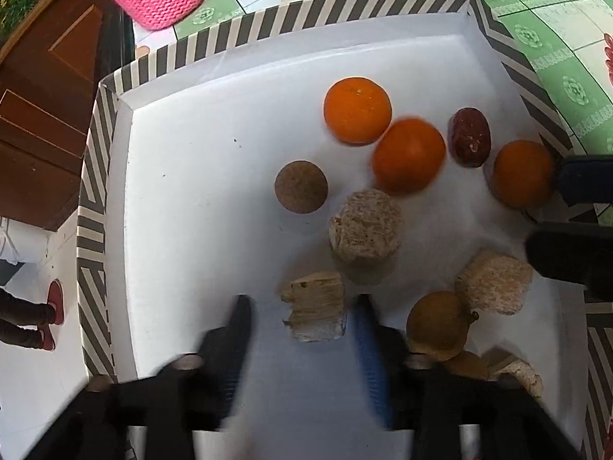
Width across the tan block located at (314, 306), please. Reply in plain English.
A gripper closing on the tan block located at (314, 306) needs an opening of about 2.0cm.
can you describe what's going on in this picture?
a gripper is reaching over a shallow white box holding a mix of small items, including orange round fruits, brown round things and pale rough chunks. the box sits on a patterned cloth, and part of a person's legs and some dark brown wood show off to the left.
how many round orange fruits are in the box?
three
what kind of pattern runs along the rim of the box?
dark and light stripes
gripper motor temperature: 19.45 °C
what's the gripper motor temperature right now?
the gripper motor is at 19.45 °c.
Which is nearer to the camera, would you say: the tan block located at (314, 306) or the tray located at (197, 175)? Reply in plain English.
Comparing how far the tan block located at (314, 306) and the tray located at (197, 175) are from the camera, the nearer is the tan block.
